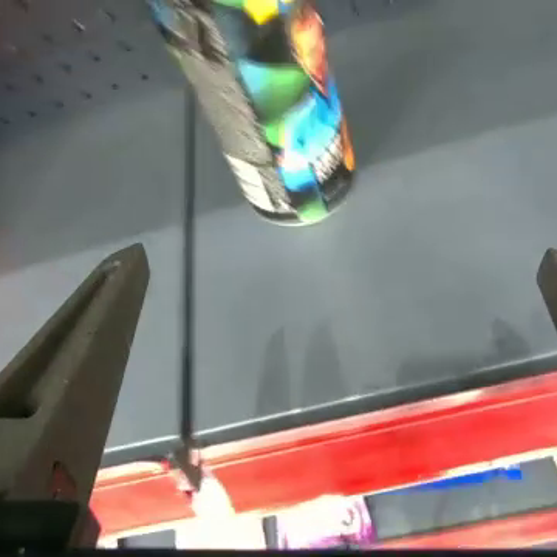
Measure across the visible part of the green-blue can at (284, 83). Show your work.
Actual size ≈ 6.2 cm
Edge pixels: (209, 123), (329, 60)
Size in pixels = √((329 − 209)² + (123 − 60)²) = 136 px
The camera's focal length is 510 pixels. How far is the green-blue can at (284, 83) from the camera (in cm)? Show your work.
Distance from the camera = focal length × actual size / size in pixels = 510 × 6.2 / 136 = 23.2 cm
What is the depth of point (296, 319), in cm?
24.6
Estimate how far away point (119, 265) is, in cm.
11.1
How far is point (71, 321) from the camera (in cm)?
9.5
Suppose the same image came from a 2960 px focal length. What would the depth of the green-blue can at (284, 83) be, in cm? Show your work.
Distance from the camera = focal length × actual size / size in pixels = 2960 × 6.2 / 136 = 134.9 cm
